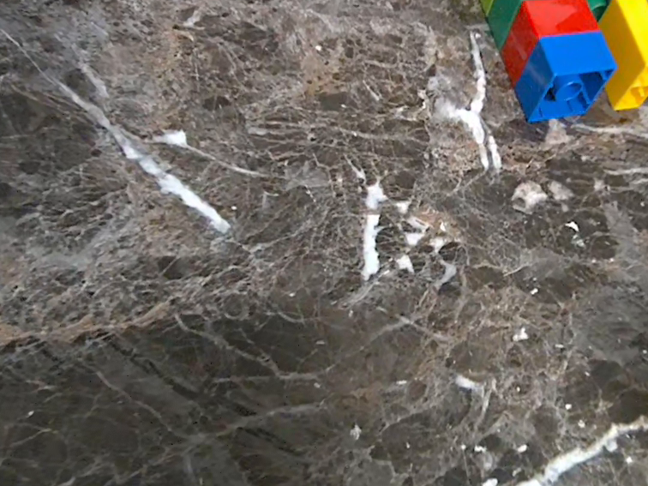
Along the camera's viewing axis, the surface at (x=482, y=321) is 21.4cm out.
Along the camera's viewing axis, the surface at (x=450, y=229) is 23.0cm out.
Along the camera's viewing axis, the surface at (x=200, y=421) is 19.9cm out.
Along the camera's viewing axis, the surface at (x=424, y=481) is 19.2cm out.
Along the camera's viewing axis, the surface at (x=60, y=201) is 22.9cm out.
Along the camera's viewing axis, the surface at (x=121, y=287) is 21.7cm out.
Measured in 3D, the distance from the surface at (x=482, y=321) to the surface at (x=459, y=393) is 2.8cm.
